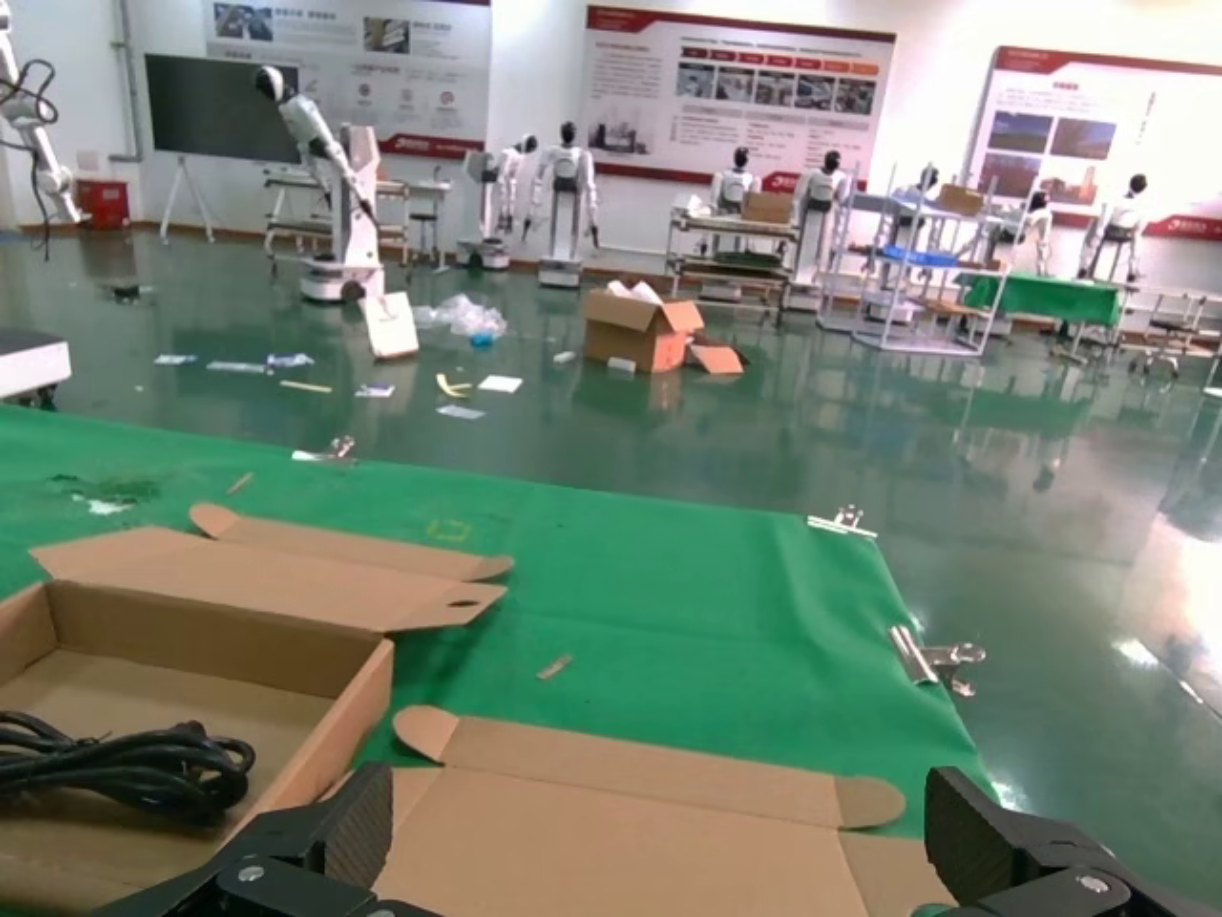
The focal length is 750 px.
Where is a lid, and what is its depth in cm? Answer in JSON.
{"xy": [218, 524], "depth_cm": 68.9}
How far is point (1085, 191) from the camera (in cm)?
640.8
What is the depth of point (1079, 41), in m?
6.199
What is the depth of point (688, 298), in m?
6.902
